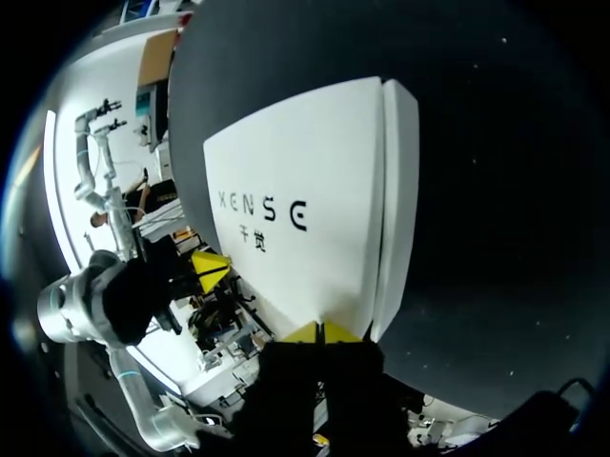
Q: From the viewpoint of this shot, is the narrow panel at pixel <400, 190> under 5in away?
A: Yep
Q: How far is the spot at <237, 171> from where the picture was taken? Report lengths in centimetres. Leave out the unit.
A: 12.9
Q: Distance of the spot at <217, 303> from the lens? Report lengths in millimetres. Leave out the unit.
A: 2748
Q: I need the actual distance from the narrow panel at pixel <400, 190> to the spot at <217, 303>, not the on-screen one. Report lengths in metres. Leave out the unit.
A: 3.262
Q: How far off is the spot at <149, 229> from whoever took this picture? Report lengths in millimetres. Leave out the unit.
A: 1357
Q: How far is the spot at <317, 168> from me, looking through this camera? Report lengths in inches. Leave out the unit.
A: 3.2
